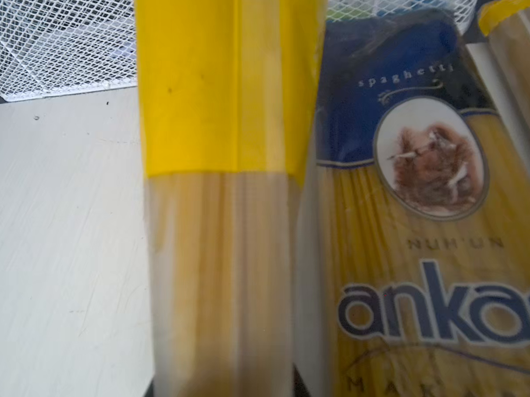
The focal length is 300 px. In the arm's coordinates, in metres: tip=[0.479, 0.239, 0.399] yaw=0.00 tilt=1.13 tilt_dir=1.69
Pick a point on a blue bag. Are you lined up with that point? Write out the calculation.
Blue bag: at (460, 239)
Spot straight below the gripper: (246, 362)
Error right in the picture ≈ 0.083 m
Error up in the picture ≈ 0.029 m
Picture right, in the arm's axes = (cos(yaw), sin(yaw)) = (cos(0.00), sin(0.00)) = (1.000, 0.000)
Picture up, in the arm's axes = (-sin(yaw), cos(yaw)) = (0.000, 1.000)
Move = error right * picture right + error up * picture up = 0.083 * (1.000, 0.000) + 0.029 * (0.000, 1.000) = (0.083, 0.029) m
Target = tip + move = (0.479, 0.239) + (0.083, 0.029) = (0.562, 0.268) m
Distance to move = sqrt(0.083^2 + 0.029^2) = 0.088 m
Lined up (within 0.02 m)? 0.088 >= 0.02, so no
